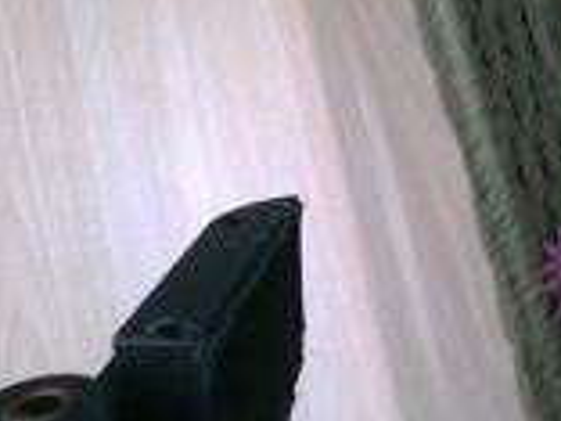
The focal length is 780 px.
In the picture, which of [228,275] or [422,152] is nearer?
[228,275]

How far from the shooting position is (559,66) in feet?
0.854

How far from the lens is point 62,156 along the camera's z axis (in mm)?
318

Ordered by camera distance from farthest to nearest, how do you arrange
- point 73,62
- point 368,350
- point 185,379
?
point 73,62
point 368,350
point 185,379

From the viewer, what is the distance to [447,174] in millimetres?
267

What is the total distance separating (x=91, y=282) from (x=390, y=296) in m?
0.110

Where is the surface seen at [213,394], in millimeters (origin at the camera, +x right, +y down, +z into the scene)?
(-6, 17, 74)

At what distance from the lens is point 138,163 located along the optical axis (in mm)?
307

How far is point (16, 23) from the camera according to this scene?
0.339m

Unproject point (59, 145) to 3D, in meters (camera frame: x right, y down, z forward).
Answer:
(-0.081, -0.025, 0.319)

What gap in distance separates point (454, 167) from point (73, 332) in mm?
148

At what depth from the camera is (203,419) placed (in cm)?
7.4

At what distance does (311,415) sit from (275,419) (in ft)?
0.593

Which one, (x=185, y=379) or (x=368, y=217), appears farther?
(x=368, y=217)

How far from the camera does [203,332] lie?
7.4cm

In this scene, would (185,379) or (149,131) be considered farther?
(149,131)

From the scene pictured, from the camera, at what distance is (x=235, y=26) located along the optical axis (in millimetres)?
308

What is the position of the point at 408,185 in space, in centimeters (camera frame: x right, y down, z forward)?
(4.5, -0.9, 27.1)

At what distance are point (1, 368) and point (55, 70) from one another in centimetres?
11.4

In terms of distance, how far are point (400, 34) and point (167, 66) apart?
3.59 inches

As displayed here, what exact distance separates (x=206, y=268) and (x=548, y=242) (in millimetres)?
188

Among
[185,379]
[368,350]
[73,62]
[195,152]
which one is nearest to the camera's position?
[185,379]

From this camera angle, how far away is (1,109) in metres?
0.331
